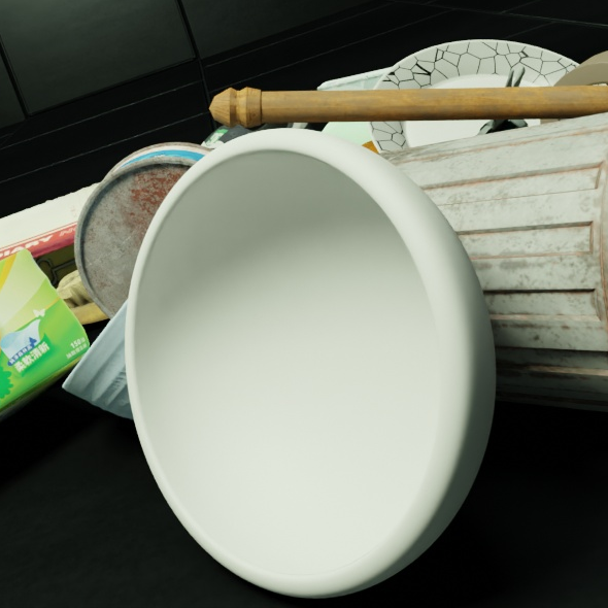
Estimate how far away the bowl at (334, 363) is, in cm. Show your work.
Opposite edges: (310, 130), (310, 597)
Physical size ≈ 18.8 cm
Size in the image = 597 - 130 = 467 px
Focal length ≈ 950 px
Depth = focal length · physical size / size in the image = 950 · 18.8 / 467 = 38.2 cm
